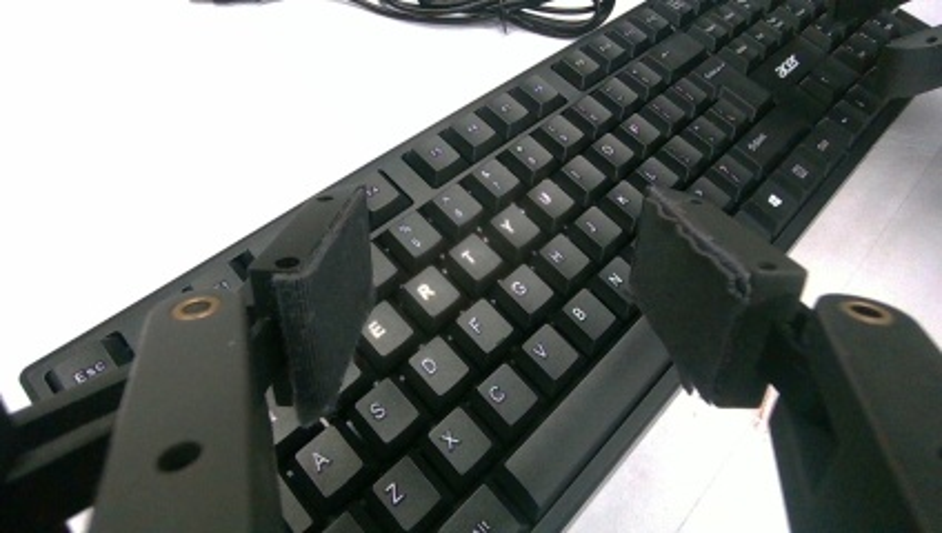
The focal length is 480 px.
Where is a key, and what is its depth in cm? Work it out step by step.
Pixel: (458, 447)
Endpoints: (438, 427), (478, 471)
Span in pixels = √((478 − 438)² + (471 − 427)²) = 59 px
True span ≈ 1.6 cm
Depth = focal length × true span / span in pixels = 480 × 1.6 / 59 = 13.0 cm
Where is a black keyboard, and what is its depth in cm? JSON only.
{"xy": [707, 98], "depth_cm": 21.1}
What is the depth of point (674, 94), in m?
0.210
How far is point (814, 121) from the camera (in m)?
0.219
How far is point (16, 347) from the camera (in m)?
0.145
